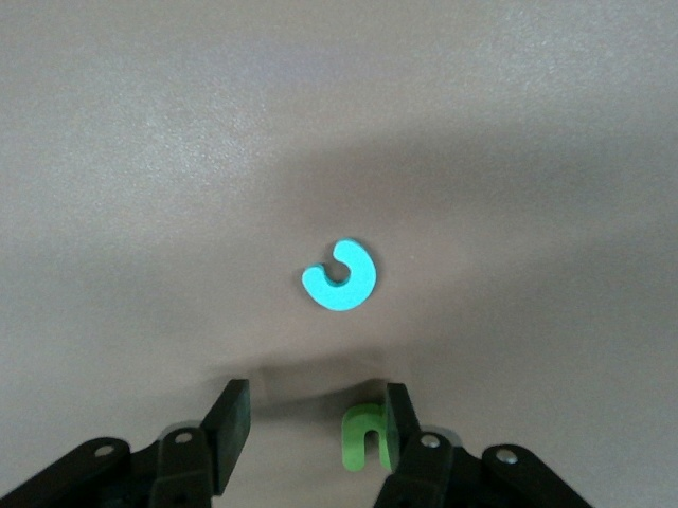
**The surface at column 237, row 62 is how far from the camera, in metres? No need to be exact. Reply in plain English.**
The surface at column 237, row 62 is at a depth of 0.13 m.

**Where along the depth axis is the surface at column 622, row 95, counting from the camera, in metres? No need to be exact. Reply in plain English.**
In this image, the depth of the surface at column 622, row 95 is roughly 0.14 m.

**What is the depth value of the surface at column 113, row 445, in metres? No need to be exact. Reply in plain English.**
From the viewpoint of this photo, the surface at column 113, row 445 is 0.11 m away.

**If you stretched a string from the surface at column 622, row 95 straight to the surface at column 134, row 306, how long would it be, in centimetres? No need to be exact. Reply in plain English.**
The estimated distance from the surface at column 134, row 306 to the surface at column 622, row 95 is 19 cm.

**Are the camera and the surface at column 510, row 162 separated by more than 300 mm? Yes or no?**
no

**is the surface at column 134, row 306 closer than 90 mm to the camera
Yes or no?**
no

